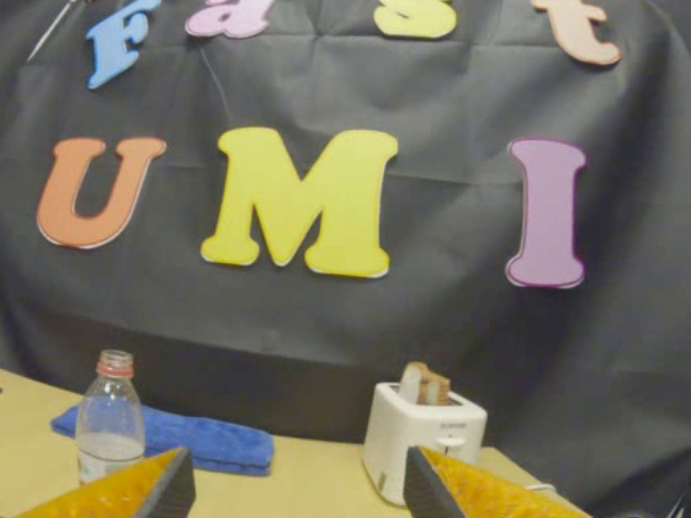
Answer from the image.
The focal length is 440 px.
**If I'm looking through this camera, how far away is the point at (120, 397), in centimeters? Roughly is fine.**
28 cm

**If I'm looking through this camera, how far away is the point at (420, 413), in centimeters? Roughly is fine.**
46 cm

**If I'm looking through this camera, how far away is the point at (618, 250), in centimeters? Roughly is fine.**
62 cm

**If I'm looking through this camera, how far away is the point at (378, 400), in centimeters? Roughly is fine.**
59 cm

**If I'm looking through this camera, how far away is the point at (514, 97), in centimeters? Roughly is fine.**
72 cm

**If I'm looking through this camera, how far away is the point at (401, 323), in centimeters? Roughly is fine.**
67 cm

